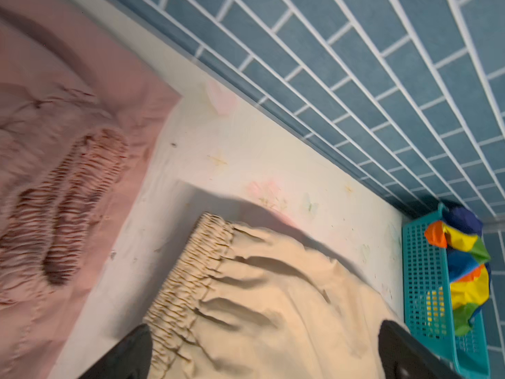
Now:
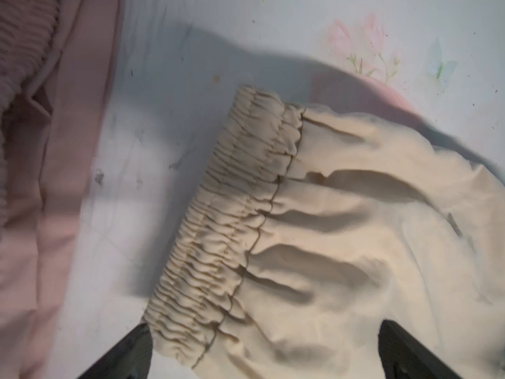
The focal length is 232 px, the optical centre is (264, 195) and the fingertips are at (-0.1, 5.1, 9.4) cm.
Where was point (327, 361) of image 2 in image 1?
[246, 377]
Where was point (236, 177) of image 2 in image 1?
[199, 255]
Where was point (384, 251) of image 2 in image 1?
[280, 306]
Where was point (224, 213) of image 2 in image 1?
[190, 274]
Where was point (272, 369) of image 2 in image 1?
out of view
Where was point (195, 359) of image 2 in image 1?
[159, 378]
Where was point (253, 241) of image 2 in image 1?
[204, 293]
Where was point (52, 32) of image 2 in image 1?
[114, 182]
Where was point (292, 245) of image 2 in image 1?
[226, 298]
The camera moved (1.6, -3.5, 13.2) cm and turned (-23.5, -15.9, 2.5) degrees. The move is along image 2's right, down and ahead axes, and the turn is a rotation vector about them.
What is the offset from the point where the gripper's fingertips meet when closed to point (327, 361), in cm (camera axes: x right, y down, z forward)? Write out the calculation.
Same point in image 1: (246, 377)
Lens distortion: small
Without the rotation = (246, 377) rotated by (23.5, 15.9, -2.5) degrees = (314, 256)
Disparity in y = 256 - 361 = -105 px
Pixels from centre = 256 - 195 = 61 px
Depth = (focal length * move down - pixels from centre * move ahead) / disparity = (232 * (-3.5) - 61 * 13.2) / (-105) = (-812 - 805.2) / (-105) = -1617.2 / (-105) = 15.4 cm
Right of the camera ~ 4.2 cm
Down from the camera ~ 10.2 cm
Offset = (right, down, depth) - fingertips = (4.2, 10.2, 15.4) - (-0.1, 5.1, 9.4) = (4.3, 5.1, 6.0) cm
Between the fingers? no
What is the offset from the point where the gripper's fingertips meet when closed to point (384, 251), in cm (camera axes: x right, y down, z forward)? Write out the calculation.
Same point in image 1: (280, 306)
Lens distortion: small, but non-square pixels can throw off triangulation
Depth by eye ~ 16.8 cm
Right of the camera ~ 8.7 cm
Down from the camera ~ 3.7 cm
Offset = (right, down, depth) - fingertips = (8.7, 3.7, 16.8) - (-0.1, 5.1, 9.4) = (8.8, -1.4, 7.4) cm
Between the fingers? no
